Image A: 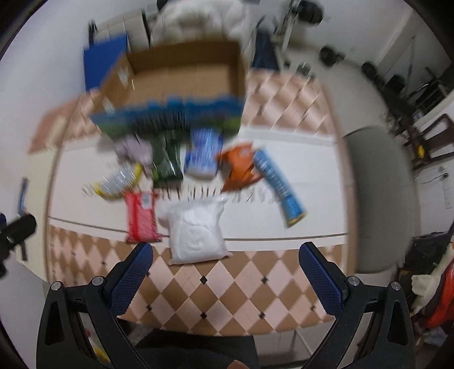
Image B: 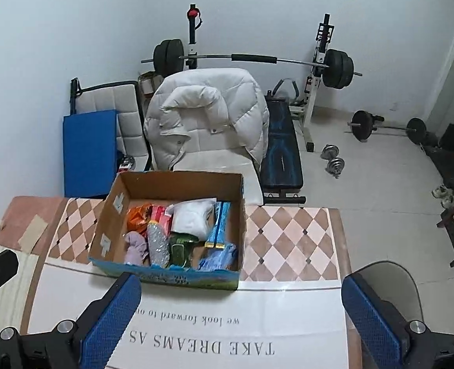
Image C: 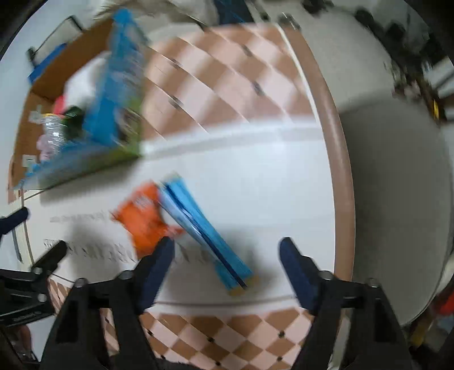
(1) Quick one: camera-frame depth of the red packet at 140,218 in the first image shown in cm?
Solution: ~25.4cm
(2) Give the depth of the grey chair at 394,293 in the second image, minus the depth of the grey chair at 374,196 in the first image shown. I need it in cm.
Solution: 9.4cm
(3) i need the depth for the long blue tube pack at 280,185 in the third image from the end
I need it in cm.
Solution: ~27.1cm
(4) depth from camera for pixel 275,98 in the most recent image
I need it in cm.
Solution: ~24.6cm
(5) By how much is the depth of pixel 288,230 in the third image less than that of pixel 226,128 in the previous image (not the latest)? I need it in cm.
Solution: 87.0cm
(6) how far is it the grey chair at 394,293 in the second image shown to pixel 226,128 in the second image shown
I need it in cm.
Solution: ~94.9cm
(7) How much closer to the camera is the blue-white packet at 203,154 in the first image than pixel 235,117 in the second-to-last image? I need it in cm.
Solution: 78.2cm
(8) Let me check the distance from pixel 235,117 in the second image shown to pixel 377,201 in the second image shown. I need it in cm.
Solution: ~119.1cm
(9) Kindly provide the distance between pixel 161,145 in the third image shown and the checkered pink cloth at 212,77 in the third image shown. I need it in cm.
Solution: ~14.6cm
